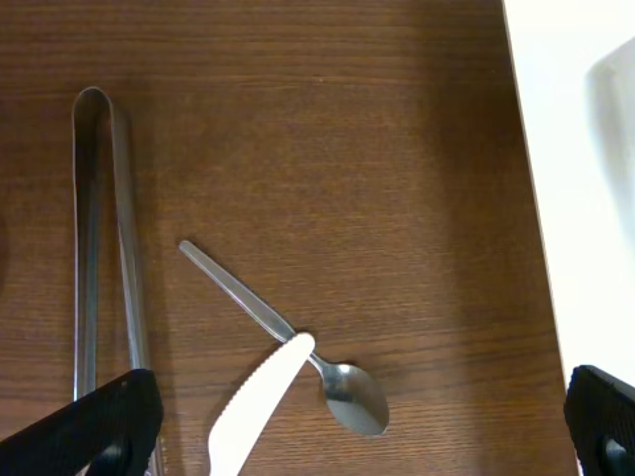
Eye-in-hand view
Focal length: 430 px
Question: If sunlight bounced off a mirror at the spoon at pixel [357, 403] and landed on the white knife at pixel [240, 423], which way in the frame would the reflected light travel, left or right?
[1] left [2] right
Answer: 1

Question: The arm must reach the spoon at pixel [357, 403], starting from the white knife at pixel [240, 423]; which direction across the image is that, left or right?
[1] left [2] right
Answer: 2

